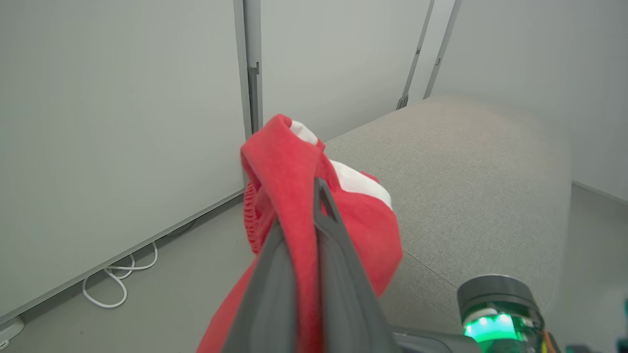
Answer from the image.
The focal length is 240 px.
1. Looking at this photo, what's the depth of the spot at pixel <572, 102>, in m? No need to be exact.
0.90 m
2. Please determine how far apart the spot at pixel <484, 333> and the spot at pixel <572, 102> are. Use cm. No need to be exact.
125 cm
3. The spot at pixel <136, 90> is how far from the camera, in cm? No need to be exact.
50 cm
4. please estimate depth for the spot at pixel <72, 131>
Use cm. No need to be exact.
44 cm
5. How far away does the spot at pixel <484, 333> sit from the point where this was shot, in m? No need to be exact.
0.13 m
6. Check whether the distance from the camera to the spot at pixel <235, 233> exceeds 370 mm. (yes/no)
Yes
